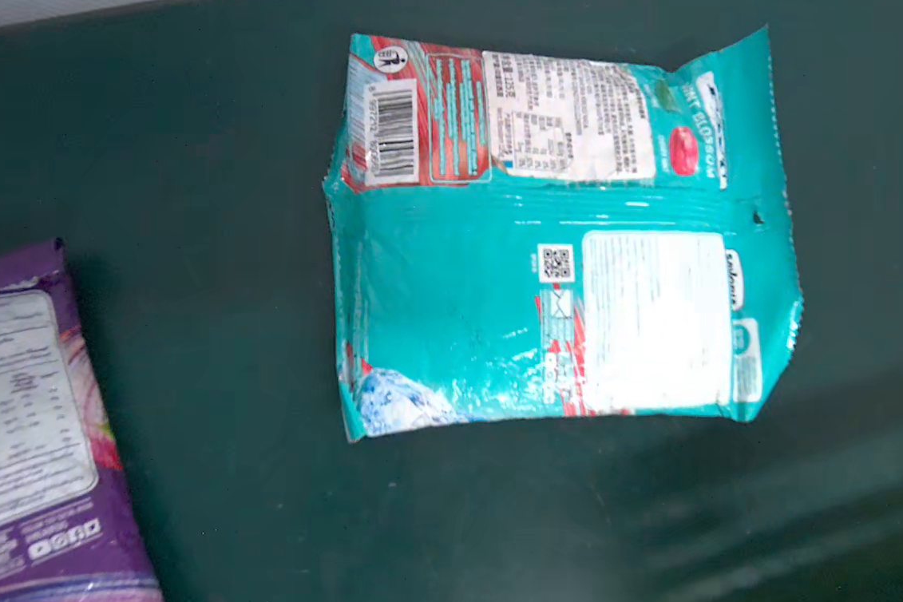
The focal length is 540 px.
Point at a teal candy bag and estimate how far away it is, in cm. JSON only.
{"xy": [567, 272], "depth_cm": 18.3}
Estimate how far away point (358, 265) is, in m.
0.181
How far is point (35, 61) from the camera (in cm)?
18.7
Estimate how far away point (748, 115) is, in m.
0.205
